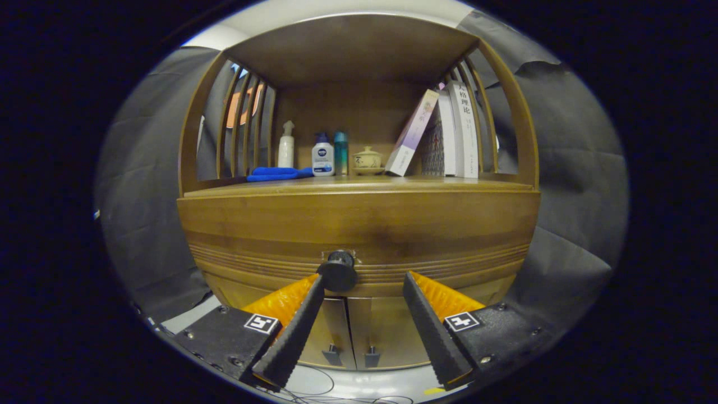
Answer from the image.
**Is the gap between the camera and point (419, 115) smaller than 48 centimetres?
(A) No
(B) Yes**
(B) Yes

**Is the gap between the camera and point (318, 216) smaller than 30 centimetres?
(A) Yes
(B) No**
(A) Yes

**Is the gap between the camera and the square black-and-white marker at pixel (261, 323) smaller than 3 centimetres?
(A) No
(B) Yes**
(A) No

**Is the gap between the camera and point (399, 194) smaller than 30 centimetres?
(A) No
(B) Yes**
(B) Yes

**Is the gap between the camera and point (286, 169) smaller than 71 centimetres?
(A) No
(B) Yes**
(B) Yes

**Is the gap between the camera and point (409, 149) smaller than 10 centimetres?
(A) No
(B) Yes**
(A) No

